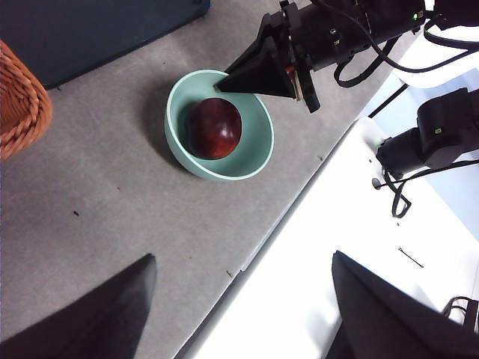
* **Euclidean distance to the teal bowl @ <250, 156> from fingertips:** 26.0 centimeters
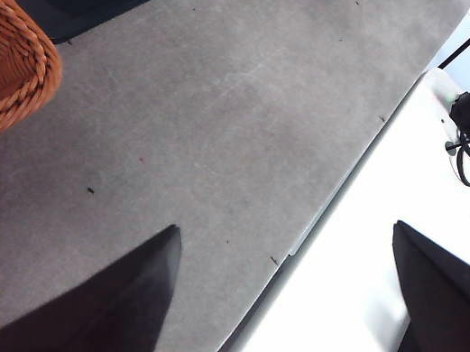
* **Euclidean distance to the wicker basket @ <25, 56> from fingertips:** 23.0 centimeters
